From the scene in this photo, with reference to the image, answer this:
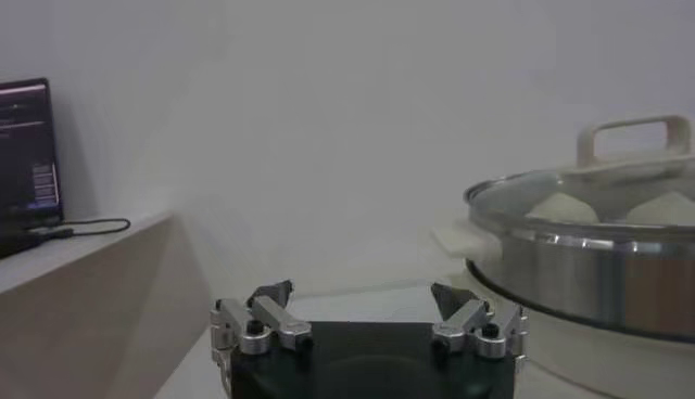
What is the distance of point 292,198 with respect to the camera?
0.658 m

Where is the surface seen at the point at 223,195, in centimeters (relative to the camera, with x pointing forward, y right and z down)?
(66.2, -23.4, -1.0)

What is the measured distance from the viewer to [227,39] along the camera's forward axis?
616 millimetres

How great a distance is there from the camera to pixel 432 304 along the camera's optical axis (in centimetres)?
59.6

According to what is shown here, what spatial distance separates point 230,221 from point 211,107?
21.0 centimetres

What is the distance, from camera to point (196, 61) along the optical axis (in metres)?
0.625

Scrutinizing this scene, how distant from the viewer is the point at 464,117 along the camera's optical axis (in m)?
0.619

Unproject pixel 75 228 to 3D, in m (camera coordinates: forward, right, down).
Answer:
(0.547, -0.423, 0.042)

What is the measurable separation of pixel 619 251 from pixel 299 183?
503 mm

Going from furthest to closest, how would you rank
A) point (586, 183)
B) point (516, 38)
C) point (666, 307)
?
1. point (516, 38)
2. point (586, 183)
3. point (666, 307)

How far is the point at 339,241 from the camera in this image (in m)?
0.667

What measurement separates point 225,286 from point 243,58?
427 mm

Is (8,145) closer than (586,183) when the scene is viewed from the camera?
No

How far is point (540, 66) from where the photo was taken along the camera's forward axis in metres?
0.599

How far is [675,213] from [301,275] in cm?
54.9

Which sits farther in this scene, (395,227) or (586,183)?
(395,227)

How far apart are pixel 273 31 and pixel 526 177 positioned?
1.536ft

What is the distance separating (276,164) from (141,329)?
0.444 meters

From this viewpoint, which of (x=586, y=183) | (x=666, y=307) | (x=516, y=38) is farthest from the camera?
(x=516, y=38)

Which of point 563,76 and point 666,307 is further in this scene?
point 563,76

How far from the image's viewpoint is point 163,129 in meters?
0.646

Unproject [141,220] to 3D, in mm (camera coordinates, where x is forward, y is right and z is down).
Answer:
(575, -336, 32)

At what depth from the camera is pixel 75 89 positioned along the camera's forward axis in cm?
64.2
